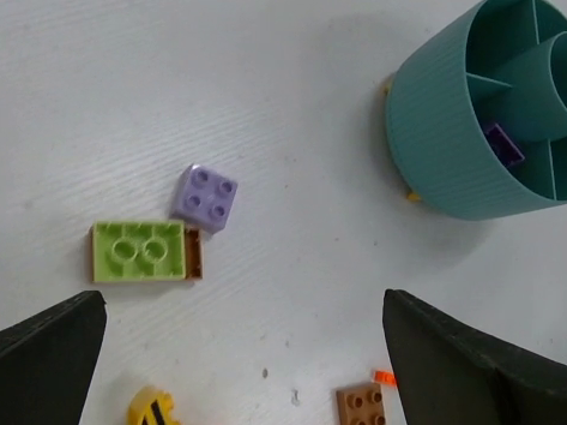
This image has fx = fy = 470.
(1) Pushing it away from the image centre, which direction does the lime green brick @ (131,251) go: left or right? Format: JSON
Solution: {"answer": "left"}
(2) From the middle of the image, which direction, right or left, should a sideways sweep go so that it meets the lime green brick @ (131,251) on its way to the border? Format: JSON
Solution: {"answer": "left"}
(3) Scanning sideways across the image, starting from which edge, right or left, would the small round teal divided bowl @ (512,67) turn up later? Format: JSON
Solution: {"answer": "left"}
